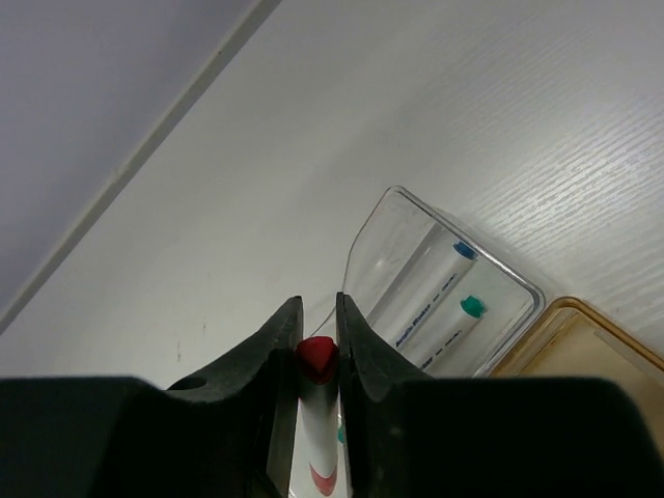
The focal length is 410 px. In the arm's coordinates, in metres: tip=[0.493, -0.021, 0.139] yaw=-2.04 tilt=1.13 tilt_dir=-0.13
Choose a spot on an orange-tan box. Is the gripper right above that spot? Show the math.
Orange-tan box: pixel (581, 342)
Going straight down, the gripper lands at: (430, 306)
Gap right in the picture: about 0.073 m
Gap up in the picture: about -0.019 m
Picture right, in the arm's axes = (cos(yaw), sin(yaw)) = (cos(-2.04), sin(-2.04)) = (-0.452, -0.892)
Picture up, in the arm's axes = (-sin(yaw), cos(yaw)) = (0.892, -0.452)
Move = gap right * picture right + gap up * picture up = 0.073 * (-0.452, -0.892) + (-0.019) * (0.892, -0.452) = (-0.050, -0.057) m
Goal = tip + move = (0.493, -0.021) + (-0.050, -0.057) = (0.443, -0.078) m
Length of the move = sqrt((-0.050)^2 + (-0.057)^2) = 0.076 m
Lined up (within 0.02 m)? 0.076 >= 0.02, so no
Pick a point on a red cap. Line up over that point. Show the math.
Red cap: pixel (316, 358)
Going straight down, the gripper lands at: (430, 306)
Gap right in the picture: about 0.021 m, after correcting for the viewing angle (in raw pixels, the point is left of the landing spot)
Gap up in the picture: about -0.015 m
Picture right, in the arm's axes = (cos(yaw), sin(yaw)) = (cos(-2.04), sin(-2.04)) = (-0.452, -0.892)
Picture up, in the arm's axes = (-sin(yaw), cos(yaw)) = (0.892, -0.452)
Move = gap right * picture right + gap up * picture up = 0.021 * (-0.452, -0.892) + (-0.015) * (0.892, -0.452) = (-0.023, -0.012) m
Goal = tip + move = (0.493, -0.021) + (-0.023, -0.012) = (0.470, -0.033) m
Length of the move = sqrt((-0.023)^2 + (-0.012)^2) = 0.026 m
Already lined up (within 0.02 m)? 0.026 >= 0.02, so no
